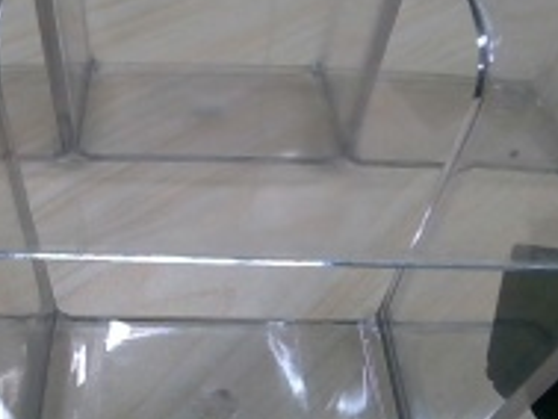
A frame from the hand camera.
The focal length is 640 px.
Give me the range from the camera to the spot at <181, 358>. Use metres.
0.148 m.
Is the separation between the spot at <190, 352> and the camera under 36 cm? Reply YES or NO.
YES.
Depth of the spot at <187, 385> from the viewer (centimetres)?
14.2 cm.
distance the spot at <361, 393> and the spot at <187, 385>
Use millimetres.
39 mm.
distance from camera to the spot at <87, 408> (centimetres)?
13.4 cm.
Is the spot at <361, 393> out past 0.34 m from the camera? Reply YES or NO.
NO.
